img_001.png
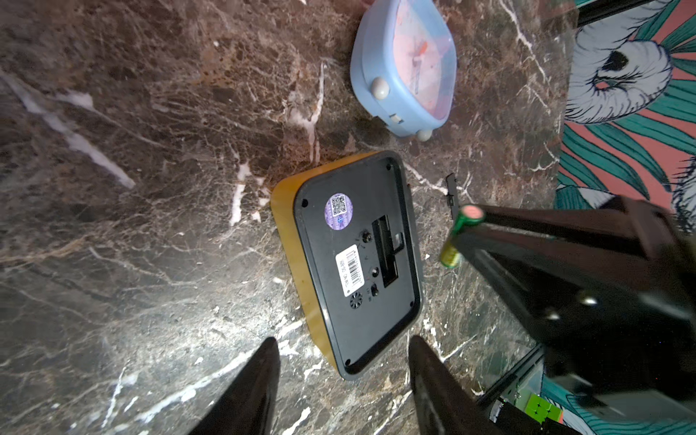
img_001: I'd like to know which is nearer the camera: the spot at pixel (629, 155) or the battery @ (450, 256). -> Going with the battery @ (450, 256).
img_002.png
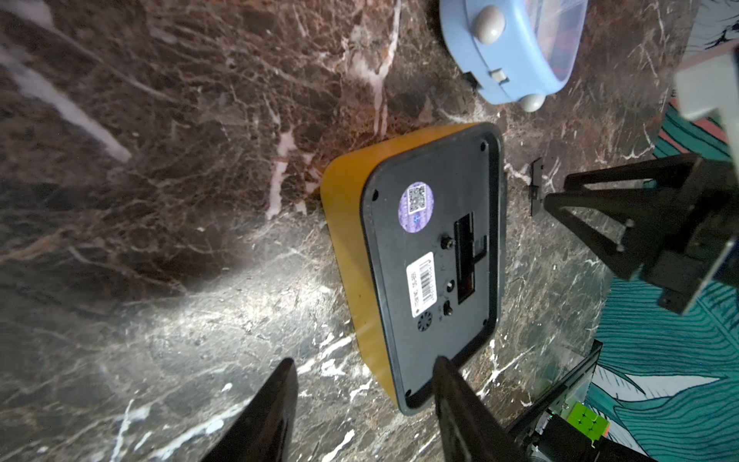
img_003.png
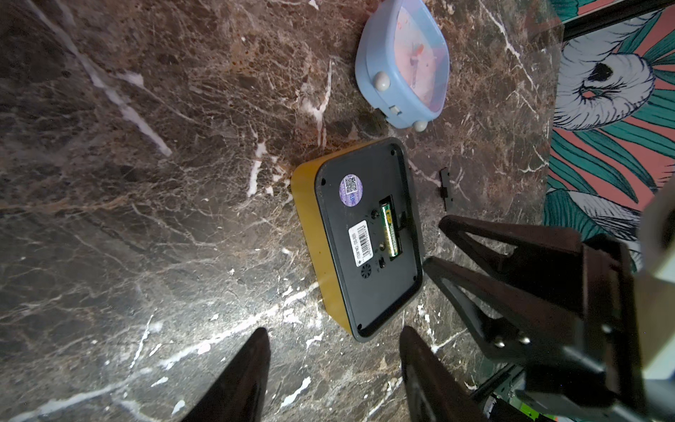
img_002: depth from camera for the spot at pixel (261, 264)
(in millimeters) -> Close to 127mm.
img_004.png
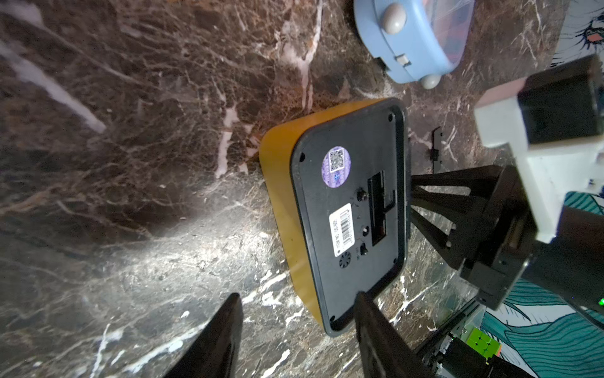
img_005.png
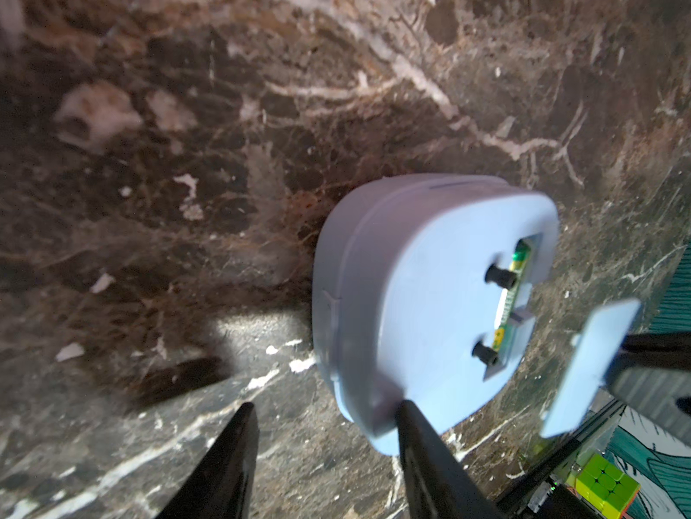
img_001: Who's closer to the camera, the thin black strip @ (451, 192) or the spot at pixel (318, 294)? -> The spot at pixel (318, 294) sits closer.
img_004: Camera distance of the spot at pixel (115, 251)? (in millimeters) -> Approximately 107mm.
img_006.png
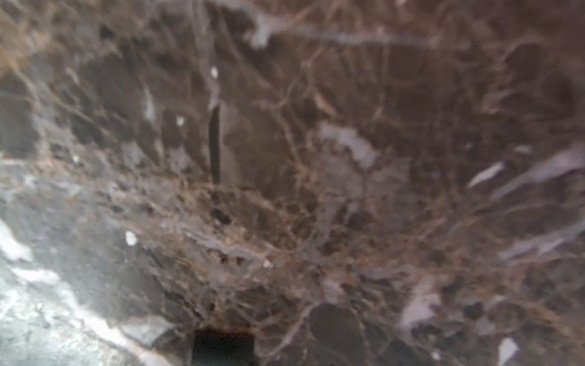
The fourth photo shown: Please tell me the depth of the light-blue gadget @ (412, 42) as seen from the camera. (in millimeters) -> Roughly 131mm.
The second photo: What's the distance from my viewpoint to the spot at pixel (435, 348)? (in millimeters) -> Roughly 162mm.
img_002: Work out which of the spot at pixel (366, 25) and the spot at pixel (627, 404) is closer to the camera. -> the spot at pixel (366, 25)
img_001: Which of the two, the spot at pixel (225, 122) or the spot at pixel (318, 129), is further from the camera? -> That would be the spot at pixel (318, 129).
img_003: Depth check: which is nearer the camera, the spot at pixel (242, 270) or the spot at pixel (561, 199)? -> The nearer one is the spot at pixel (242, 270).
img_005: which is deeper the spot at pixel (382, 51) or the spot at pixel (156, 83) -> The spot at pixel (382, 51), I'd say.
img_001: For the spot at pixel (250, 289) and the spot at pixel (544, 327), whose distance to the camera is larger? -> The spot at pixel (250, 289).
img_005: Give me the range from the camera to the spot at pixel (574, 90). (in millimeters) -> Roughly 163mm from the viewpoint.
